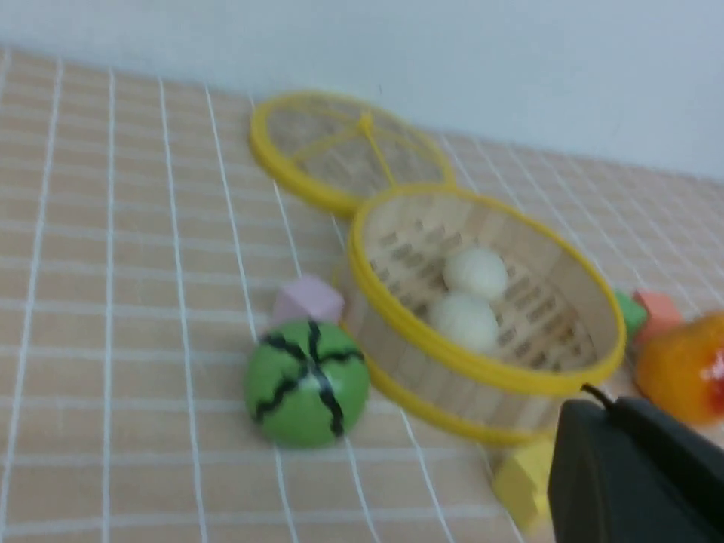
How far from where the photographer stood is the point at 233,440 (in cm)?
40.9

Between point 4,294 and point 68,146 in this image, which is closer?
point 4,294

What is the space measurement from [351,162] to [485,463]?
13.89 inches

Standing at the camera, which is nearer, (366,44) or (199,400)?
(199,400)

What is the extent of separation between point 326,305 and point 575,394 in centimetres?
17.6

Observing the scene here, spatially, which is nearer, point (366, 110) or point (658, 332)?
point (658, 332)

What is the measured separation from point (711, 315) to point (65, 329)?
0.476 metres

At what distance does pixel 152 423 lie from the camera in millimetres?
401

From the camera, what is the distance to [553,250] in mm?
588

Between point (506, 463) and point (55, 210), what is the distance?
1.247 feet

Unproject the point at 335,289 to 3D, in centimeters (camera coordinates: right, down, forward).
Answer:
(-2.0, 1.3, 50.7)

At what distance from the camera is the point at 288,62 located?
2.470 ft

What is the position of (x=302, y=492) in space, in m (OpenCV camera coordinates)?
(-0.035, 0.129, 0.395)

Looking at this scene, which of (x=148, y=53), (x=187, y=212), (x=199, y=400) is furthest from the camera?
(x=148, y=53)

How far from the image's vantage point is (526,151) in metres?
0.935

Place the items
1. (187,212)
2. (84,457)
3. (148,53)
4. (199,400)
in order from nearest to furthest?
1. (84,457)
2. (199,400)
3. (187,212)
4. (148,53)

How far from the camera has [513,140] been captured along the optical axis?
2.986ft

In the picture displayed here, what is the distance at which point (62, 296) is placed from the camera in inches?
17.95

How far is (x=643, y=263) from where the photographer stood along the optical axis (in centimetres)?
78.4

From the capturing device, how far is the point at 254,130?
68.0cm

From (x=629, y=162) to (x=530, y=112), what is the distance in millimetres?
197

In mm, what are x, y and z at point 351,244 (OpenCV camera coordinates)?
(-8, -20, 501)

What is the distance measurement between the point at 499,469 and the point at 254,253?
0.832 ft
